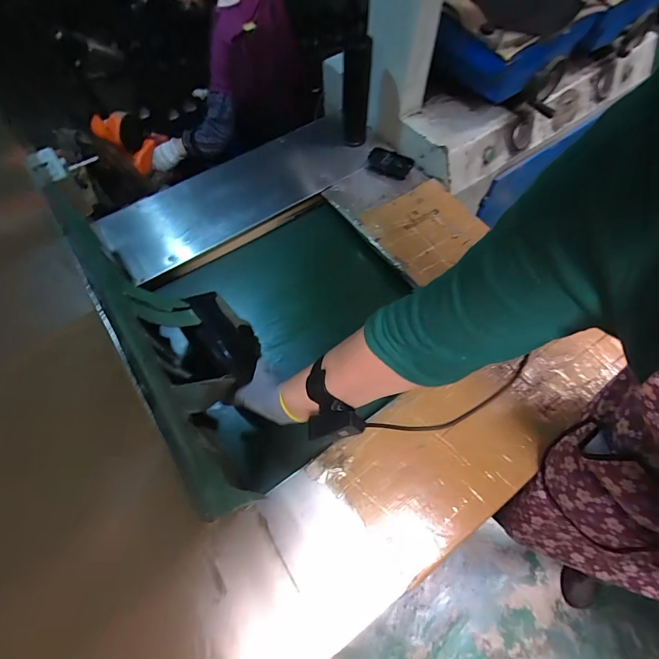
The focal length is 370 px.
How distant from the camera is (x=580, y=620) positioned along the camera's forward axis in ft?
3.726

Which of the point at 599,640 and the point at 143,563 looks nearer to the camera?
the point at 143,563

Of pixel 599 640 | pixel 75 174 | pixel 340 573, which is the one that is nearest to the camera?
pixel 340 573

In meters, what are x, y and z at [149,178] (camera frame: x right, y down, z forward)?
(-0.795, -0.667, 1.651)

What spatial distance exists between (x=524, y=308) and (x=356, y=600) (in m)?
0.506

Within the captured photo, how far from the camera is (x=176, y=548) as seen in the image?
525mm

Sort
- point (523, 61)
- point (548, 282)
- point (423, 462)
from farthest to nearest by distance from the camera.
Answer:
1. point (523, 61)
2. point (423, 462)
3. point (548, 282)

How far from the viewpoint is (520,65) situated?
2.619ft

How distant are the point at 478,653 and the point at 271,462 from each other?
0.993 m

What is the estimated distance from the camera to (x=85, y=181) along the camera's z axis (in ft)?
4.656

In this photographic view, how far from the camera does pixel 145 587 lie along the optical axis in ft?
1.575

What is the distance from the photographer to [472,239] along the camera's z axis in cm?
84.7

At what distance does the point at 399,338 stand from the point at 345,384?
0.114m

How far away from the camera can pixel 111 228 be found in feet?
2.985

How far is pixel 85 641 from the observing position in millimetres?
413

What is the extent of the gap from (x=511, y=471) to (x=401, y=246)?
0.500m

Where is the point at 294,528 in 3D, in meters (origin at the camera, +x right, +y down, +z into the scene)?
(-0.056, 0.314, 0.590)

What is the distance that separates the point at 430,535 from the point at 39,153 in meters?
0.922

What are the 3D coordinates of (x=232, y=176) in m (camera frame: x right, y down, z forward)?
(-0.253, -0.400, 0.977)

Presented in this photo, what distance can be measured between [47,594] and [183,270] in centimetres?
61.0

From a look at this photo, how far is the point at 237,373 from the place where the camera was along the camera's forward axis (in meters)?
0.663

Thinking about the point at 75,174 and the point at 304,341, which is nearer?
the point at 304,341

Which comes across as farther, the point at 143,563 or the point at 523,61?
the point at 523,61
